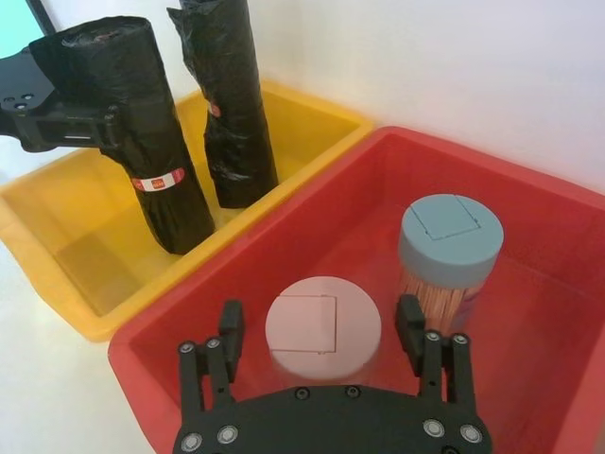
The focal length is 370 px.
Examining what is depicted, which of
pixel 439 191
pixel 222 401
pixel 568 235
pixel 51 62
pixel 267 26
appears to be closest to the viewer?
pixel 222 401

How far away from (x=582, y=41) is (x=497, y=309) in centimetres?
15.6

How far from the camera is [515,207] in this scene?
236mm

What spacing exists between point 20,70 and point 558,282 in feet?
1.143

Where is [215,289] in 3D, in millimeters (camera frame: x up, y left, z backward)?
(-34, 46, -203)

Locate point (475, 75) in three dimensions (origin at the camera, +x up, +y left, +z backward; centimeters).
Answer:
(9.5, -11.0, -23.1)

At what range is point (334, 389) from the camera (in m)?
0.113

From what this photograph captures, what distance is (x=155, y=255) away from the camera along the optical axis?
30.1 cm

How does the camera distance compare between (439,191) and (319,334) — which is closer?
(319,334)

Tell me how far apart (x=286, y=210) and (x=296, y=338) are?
0.310ft

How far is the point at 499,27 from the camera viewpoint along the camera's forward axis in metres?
0.206

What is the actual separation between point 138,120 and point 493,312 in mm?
244

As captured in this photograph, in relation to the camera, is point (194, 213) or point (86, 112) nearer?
point (86, 112)

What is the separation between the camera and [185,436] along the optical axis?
103 mm

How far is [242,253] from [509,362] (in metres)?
0.165

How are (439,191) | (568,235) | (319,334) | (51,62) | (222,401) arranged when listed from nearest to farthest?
(222,401) < (319,334) < (51,62) < (568,235) < (439,191)

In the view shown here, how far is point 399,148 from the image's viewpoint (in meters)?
0.273

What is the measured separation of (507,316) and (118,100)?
0.855 feet

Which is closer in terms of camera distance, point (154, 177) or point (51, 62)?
point (51, 62)

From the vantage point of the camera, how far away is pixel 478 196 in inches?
9.83

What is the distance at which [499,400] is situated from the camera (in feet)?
0.651

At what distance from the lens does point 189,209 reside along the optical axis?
0.886 feet

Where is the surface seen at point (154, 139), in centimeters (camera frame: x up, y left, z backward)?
(5.2, 8.6, -22.0)
